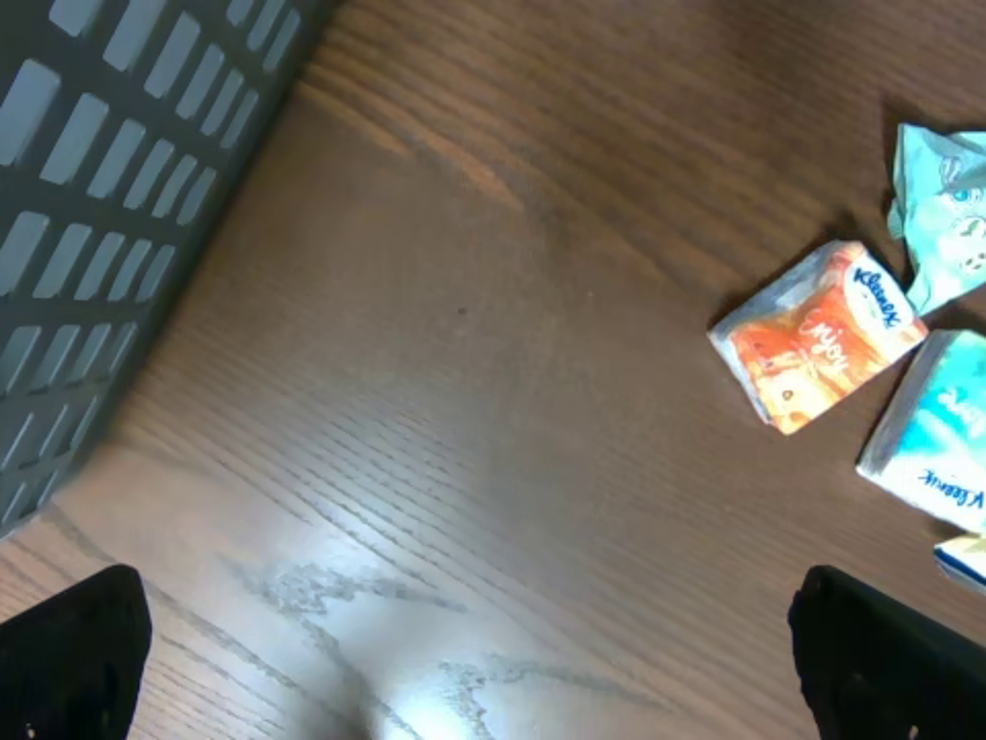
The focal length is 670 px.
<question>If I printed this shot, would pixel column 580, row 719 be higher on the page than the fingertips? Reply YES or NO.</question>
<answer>NO.</answer>
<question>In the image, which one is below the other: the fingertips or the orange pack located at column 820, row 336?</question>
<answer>The fingertips.</answer>
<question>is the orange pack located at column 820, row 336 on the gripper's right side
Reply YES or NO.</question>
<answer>YES.</answer>
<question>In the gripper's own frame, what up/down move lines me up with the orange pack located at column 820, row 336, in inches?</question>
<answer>Down by 1.4 inches.</answer>
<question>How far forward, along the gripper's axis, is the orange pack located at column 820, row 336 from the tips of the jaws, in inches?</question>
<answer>Approx. 7.2 inches.</answer>
